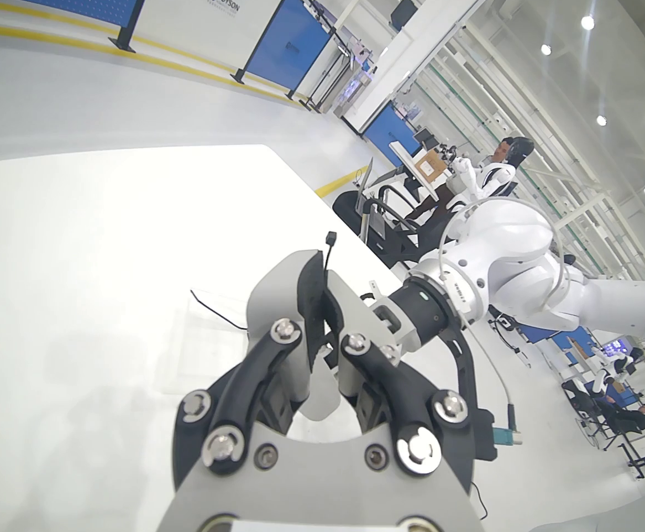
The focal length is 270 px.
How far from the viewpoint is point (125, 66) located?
1.636 m

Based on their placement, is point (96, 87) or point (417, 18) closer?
point (96, 87)

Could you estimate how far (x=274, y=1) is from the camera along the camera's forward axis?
7.895ft

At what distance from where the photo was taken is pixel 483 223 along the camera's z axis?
0.786 feet

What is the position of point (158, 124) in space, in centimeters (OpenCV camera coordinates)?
(-97.1, -84.1, 152.7)

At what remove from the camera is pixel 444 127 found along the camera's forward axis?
5.359m

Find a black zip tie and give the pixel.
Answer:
(331, 237)

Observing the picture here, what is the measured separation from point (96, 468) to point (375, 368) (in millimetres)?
224

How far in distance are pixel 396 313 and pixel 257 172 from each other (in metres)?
0.508

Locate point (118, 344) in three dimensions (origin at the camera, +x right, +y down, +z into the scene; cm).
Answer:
(-18.1, 6.9, 22.4)

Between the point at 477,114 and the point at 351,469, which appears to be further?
the point at 477,114

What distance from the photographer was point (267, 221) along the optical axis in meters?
0.512

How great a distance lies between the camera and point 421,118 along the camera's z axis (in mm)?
5409

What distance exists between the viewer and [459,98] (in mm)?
5051

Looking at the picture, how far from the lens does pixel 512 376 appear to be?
10.127 feet

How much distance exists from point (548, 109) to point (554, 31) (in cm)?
119.4

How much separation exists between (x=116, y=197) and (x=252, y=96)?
10.654 ft

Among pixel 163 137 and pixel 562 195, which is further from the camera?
pixel 562 195
